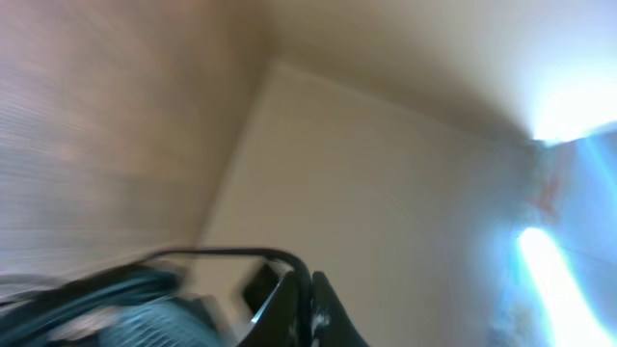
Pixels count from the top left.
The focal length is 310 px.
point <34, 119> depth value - 248 millimeters
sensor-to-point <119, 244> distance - 444 millimeters
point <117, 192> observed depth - 393 millimeters
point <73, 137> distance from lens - 294 millimeters
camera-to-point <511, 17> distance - 462 millimeters
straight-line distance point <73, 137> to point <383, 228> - 695 millimeters
